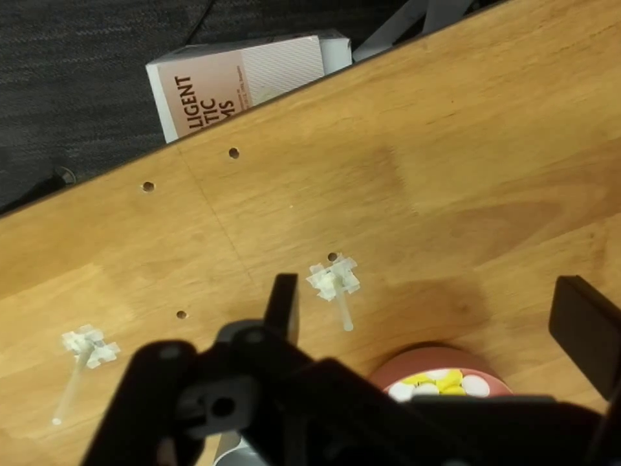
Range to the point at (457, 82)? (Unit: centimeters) 38.2 cm
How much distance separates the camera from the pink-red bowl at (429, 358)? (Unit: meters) 0.459 m
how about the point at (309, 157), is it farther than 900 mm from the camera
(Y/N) N
